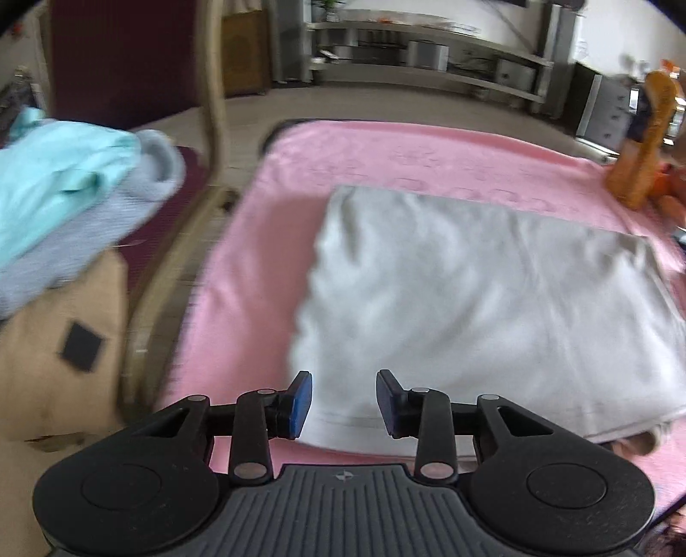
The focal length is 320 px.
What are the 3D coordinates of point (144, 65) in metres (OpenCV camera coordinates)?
(-0.257, -0.307, 0.263)

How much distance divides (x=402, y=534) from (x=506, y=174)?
445mm

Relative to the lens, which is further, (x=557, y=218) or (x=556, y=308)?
(x=557, y=218)

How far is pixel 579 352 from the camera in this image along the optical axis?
20.0 centimetres

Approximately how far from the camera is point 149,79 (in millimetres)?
278

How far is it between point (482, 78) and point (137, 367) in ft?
7.703

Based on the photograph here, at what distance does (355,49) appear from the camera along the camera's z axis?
160.2cm

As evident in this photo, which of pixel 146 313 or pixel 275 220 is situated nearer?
pixel 146 313

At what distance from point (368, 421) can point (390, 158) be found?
325 mm

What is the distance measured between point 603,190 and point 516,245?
0.326 meters

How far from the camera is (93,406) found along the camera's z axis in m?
0.144

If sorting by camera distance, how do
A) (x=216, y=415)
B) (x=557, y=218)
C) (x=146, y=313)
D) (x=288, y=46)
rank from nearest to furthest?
1. (x=216, y=415)
2. (x=146, y=313)
3. (x=557, y=218)
4. (x=288, y=46)

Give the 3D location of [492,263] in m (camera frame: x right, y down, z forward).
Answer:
(0.128, -0.035, 0.253)

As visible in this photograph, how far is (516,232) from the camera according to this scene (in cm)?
28.2

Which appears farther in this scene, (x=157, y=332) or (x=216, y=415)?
(x=157, y=332)

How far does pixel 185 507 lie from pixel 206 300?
20.6cm

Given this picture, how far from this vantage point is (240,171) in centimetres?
105.1

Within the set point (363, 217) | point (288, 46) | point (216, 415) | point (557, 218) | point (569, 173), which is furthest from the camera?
point (288, 46)

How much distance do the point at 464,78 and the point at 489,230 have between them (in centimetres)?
200.1

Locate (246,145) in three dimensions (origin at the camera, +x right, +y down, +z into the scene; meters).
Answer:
(-0.413, -0.669, 1.192)

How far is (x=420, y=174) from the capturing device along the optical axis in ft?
1.149

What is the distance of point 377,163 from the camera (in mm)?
365

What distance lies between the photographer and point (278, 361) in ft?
0.663
